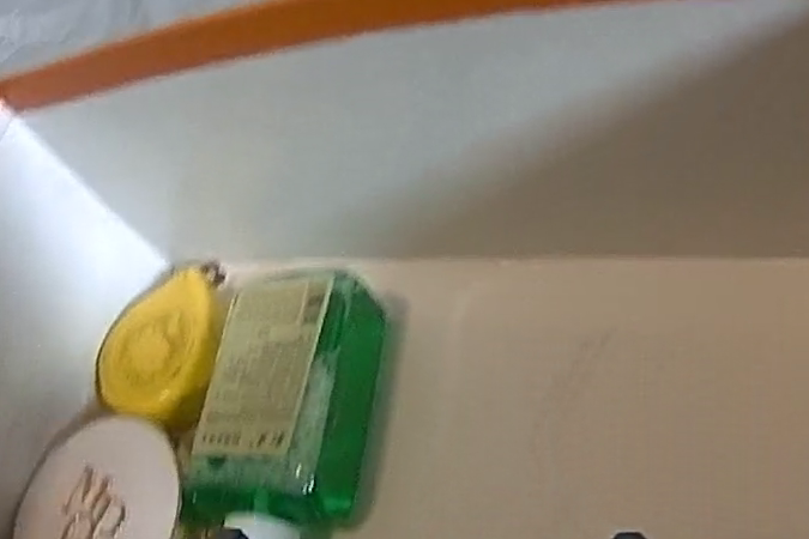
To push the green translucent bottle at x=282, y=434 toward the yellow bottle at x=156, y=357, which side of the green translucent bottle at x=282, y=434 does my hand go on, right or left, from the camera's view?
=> right
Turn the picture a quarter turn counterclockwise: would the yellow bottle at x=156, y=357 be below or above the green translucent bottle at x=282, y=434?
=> below
